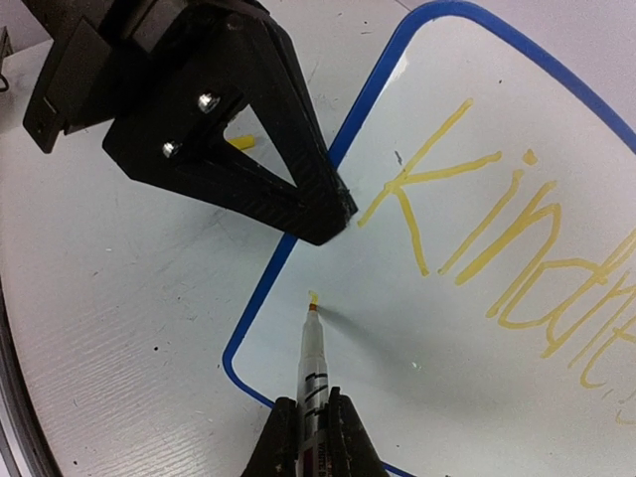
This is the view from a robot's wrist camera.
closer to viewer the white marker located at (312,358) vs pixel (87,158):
the white marker located at (312,358)
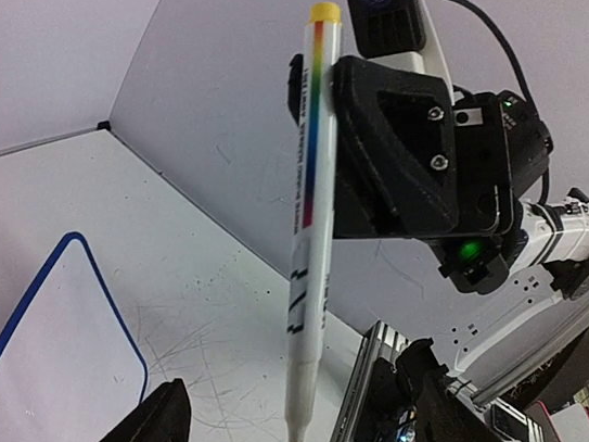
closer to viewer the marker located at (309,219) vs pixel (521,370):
the marker located at (309,219)
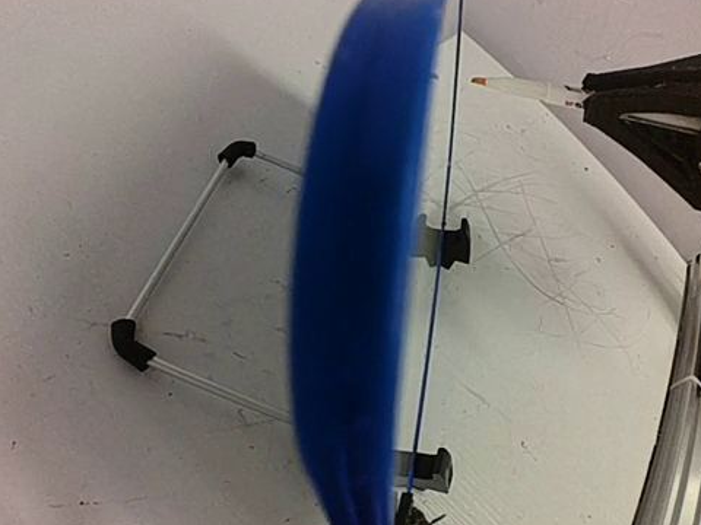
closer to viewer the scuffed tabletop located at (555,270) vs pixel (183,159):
pixel (183,159)
